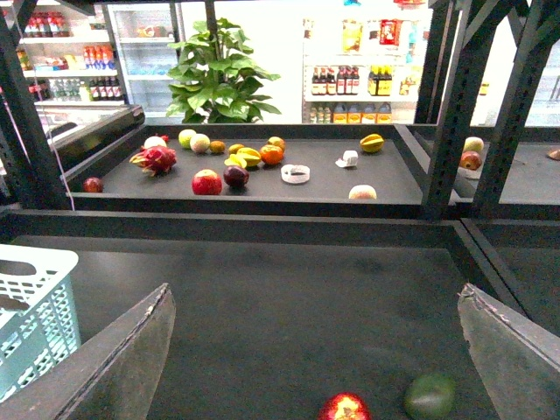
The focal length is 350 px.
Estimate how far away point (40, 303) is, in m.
0.46
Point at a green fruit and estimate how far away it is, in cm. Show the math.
Pixel: (430, 395)
Endpoints: (404, 396), (454, 396)
Size in the image = 454 − 404 = 50 px
Physical size ≈ 6.6 cm
Distance from the camera = focal length × physical size ÷ size in the image = 350 × 6.6 ÷ 50 = 46.2 cm
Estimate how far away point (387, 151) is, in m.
1.38
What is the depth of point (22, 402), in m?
0.06
